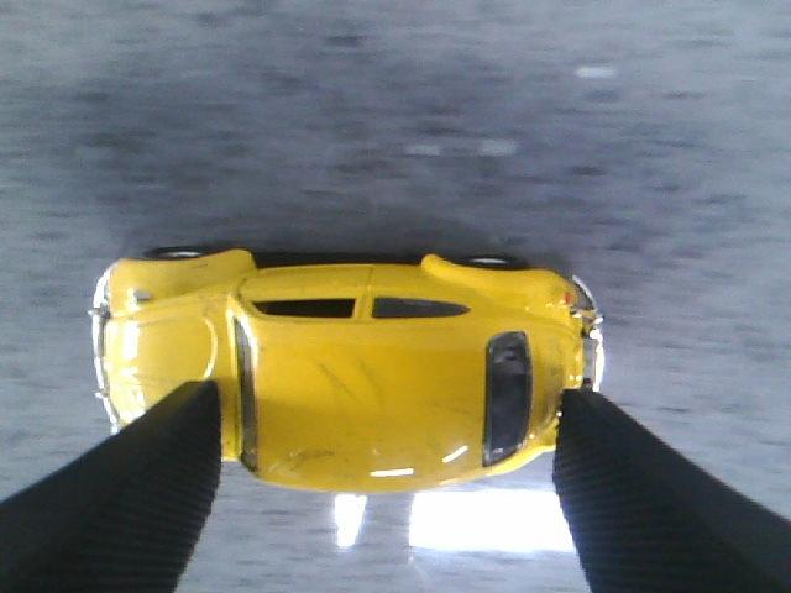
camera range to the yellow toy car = 11.2 centimeters
